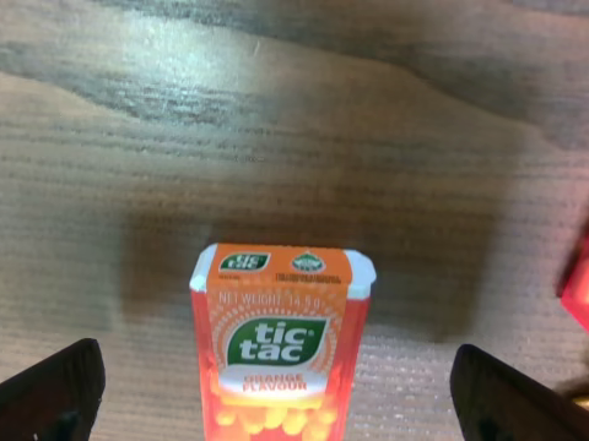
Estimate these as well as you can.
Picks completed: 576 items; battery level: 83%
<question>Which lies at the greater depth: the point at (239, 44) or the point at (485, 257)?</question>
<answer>point at (485, 257)</answer>
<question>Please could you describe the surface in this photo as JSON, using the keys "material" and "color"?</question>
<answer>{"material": "wood", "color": "dark brown"}</answer>
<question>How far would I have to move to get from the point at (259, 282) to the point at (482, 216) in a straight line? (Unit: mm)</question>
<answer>52</answer>
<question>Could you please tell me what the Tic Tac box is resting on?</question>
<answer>A dark wooden surface</answer>
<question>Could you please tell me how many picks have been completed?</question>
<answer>576 items</answer>
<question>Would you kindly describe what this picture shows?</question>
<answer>An orange-flavour Tic Tac box lies on a dark wood-grain surface between two black gripper fingers, with part of a red object visible at the right edge.</answer>
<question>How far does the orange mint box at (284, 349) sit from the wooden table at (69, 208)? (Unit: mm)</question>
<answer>59</answer>
